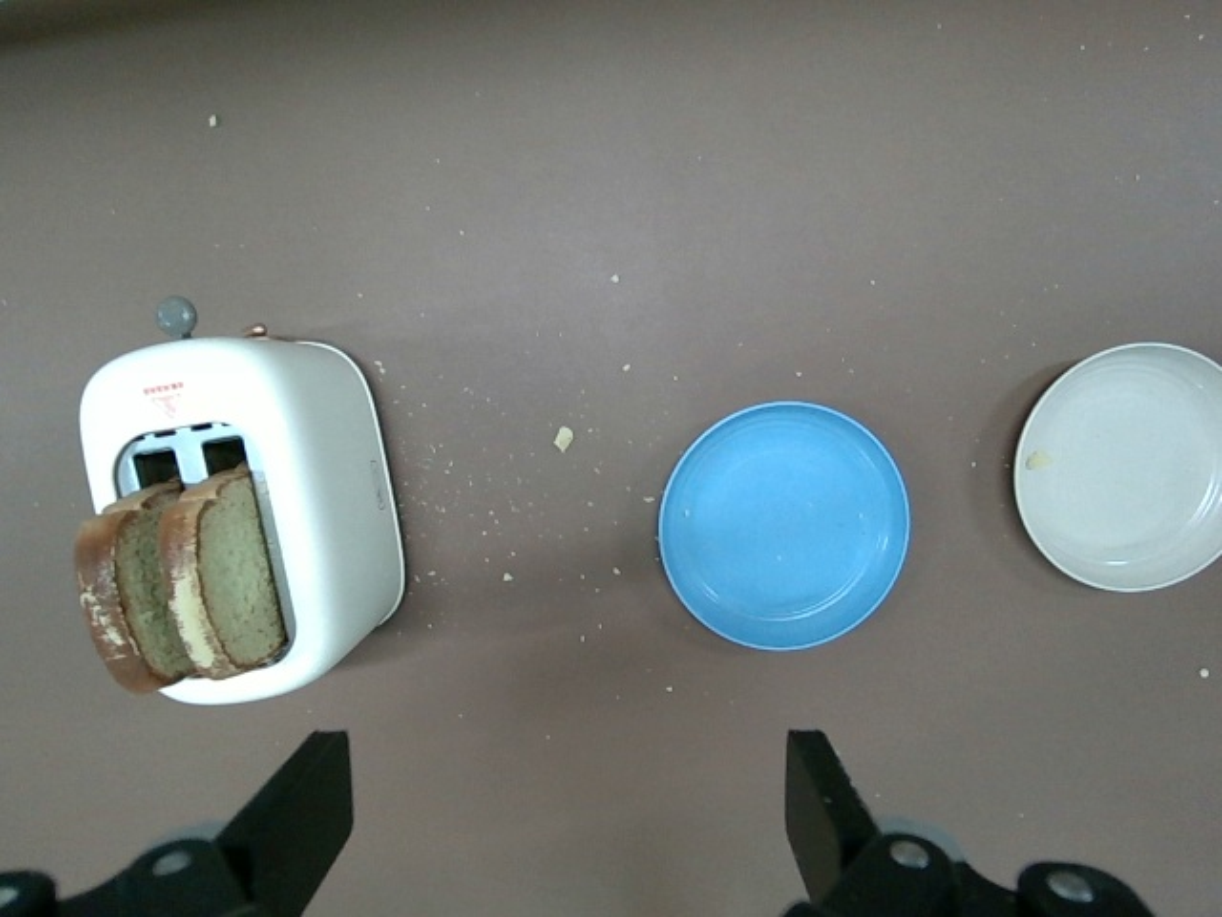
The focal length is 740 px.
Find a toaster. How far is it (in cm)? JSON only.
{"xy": [188, 409], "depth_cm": 42.8}
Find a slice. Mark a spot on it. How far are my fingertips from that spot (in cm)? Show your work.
Where the fingertips would meet: pixel (570, 746), depth: about 16.4 cm
Slice: pixel (121, 587), depth: about 37.0 cm
Forward = object depth - fingertip depth = 37.0 - 16.4 = 20.6 cm
Right of the fingertips: about -24.0 cm
Down from the fingertips: about -0.2 cm
Distance = sqrt(forward^2 + right^2 + down^2) = sqrt(20.6^2 + (-24.0)^2 + (-0.2)^2) = 31.6 cm
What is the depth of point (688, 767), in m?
0.626
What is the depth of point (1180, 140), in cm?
57.6
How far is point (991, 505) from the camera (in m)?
0.604
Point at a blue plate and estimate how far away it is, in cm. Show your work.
Location: (783, 520)
Opposite edges: (659, 525), (909, 525)
Span in pixels = 909 - 659 = 250 px
Actual span: about 19.8 cm
Distance = focal length * actual span / span in pixels = 740 * 19.8 / 250 = 58.6 cm
